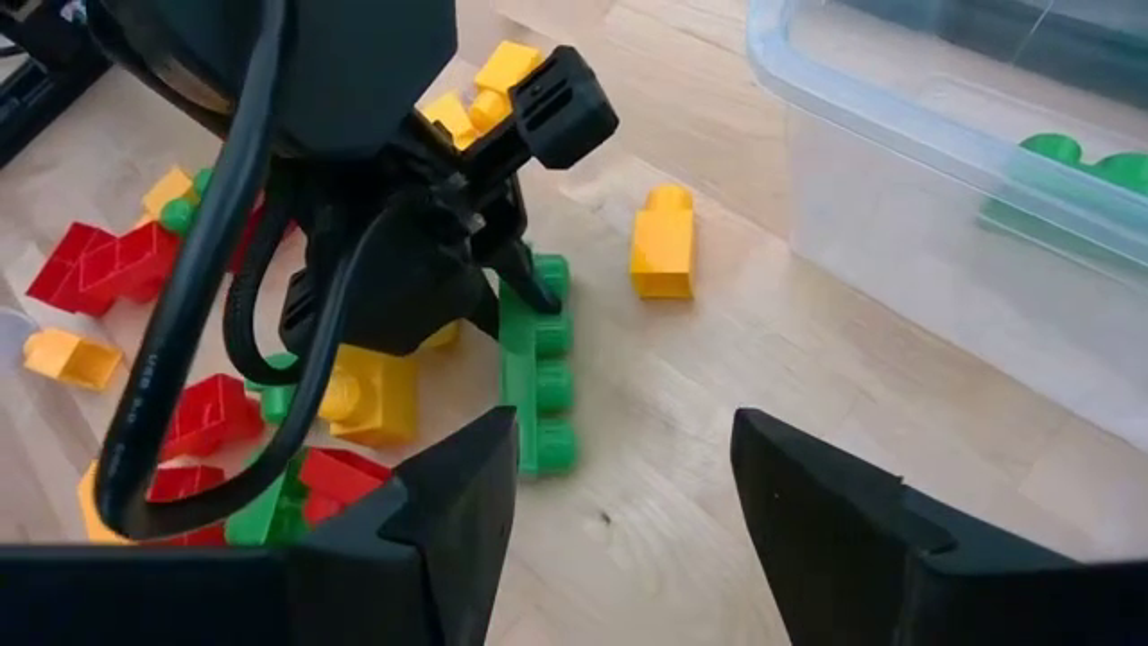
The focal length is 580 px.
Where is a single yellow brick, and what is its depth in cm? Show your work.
Location: (664, 243)
Edges: (662, 183), (662, 300)
Apparent span = 300 - 183 = 117 px
Actual span ~ 6.4 cm
Distance = focal length * actual span / apparent span = 580 * 6.4 / 117 = 31.7 cm
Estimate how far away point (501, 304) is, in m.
0.313
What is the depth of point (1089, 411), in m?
0.247
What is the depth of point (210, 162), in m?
0.473
